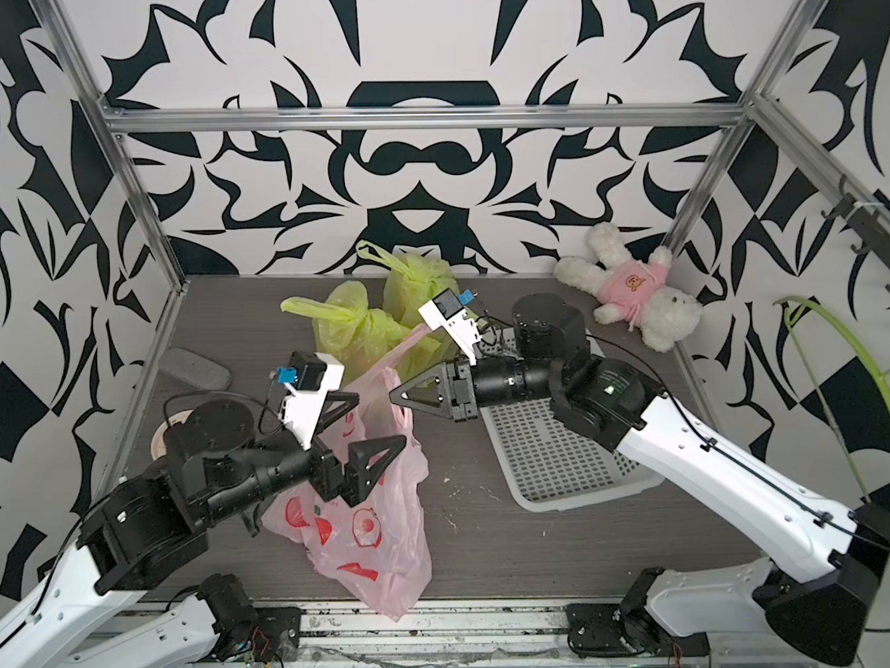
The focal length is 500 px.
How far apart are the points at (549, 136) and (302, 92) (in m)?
0.484
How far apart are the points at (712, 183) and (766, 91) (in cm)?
18.7
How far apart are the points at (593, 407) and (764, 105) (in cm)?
77.3
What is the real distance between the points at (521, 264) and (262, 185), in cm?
64.1
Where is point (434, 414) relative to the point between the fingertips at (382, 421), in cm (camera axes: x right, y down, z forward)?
6.0, -0.8, 0.4
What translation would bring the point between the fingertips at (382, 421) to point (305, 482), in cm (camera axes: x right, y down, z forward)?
-7.5, 4.7, -7.6
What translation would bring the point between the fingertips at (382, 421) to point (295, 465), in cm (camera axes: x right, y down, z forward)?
-8.4, 2.8, -8.2
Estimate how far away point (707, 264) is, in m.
1.080
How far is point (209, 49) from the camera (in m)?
0.866
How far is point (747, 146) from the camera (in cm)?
97.0
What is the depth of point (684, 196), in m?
1.106
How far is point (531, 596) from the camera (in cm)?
78.8
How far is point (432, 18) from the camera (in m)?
0.833
